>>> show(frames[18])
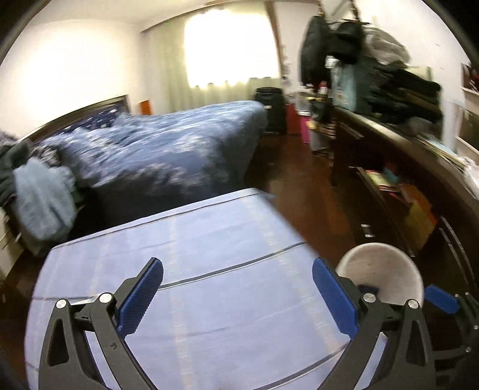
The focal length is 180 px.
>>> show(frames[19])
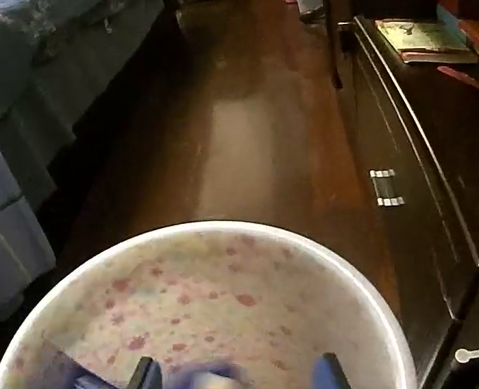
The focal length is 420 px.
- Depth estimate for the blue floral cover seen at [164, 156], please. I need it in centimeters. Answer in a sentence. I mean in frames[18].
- I'd estimate 51.7 centimetres.
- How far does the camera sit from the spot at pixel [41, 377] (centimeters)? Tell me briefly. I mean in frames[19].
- Maybe 21.5 centimetres.
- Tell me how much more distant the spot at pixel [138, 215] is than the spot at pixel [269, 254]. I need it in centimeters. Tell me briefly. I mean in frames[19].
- Close to 73.3 centimetres.
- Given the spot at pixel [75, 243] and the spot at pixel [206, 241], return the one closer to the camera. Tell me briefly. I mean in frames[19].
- The spot at pixel [206, 241].
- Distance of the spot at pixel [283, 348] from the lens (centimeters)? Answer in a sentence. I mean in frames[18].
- It's roughly 14.7 centimetres from the lens.
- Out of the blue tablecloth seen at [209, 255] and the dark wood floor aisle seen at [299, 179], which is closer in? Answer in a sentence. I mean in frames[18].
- The blue tablecloth is nearer.
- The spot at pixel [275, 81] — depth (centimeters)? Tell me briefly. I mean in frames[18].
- Depth: 232.6 centimetres.
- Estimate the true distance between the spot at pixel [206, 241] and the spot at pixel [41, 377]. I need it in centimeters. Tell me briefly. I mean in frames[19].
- Just about 13.2 centimetres.
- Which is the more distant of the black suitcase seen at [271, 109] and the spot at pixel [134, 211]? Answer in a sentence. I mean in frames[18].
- The black suitcase seen at [271, 109] is deeper.
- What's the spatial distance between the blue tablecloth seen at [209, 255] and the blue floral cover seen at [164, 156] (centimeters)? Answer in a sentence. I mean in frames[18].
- I get 37.9 centimetres.
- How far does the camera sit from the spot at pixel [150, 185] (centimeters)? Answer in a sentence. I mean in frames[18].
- I'd estimate 50.6 centimetres.
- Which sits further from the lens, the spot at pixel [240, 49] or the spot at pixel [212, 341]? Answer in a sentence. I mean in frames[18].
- I'd go with the spot at pixel [240, 49].
